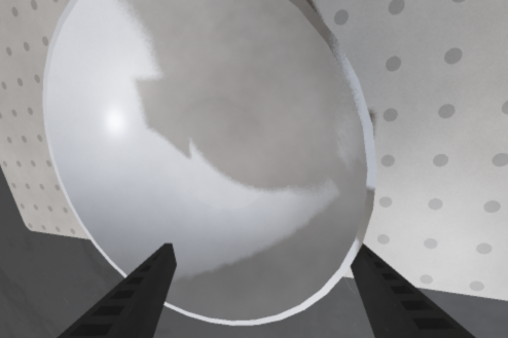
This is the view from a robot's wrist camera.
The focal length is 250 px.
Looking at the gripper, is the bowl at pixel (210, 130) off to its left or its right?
left
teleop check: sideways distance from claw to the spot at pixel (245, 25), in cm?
left: 0.7
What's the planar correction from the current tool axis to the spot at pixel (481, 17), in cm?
right: 8.7 / up: 9.1
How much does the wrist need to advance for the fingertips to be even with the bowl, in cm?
6.4
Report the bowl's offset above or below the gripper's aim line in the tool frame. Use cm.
up: 3.7
